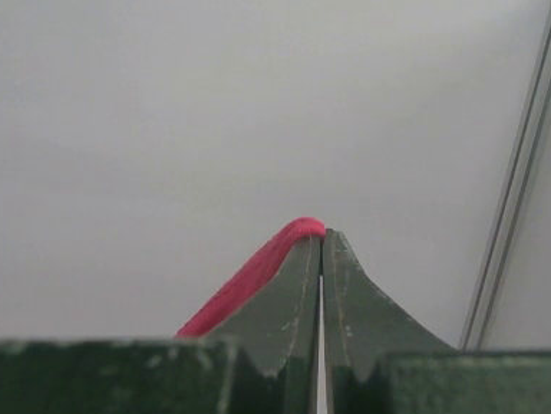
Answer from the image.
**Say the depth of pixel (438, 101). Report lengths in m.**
~0.764 metres.

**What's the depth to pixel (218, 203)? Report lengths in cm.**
~73.9 centimetres.

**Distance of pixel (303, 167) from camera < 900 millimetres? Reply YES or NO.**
YES.

